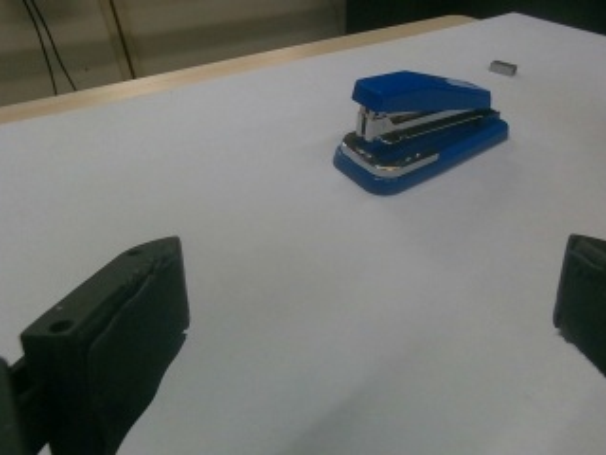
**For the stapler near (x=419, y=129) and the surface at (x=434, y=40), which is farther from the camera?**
The surface at (x=434, y=40)

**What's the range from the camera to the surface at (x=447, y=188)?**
25.5cm

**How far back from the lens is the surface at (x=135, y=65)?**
138.1cm

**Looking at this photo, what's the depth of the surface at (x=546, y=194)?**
24.9cm

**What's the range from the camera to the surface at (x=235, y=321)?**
18.5cm

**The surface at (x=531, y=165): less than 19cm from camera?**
No

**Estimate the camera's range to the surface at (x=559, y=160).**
27.8cm

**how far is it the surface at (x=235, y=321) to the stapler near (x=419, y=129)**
16.6cm

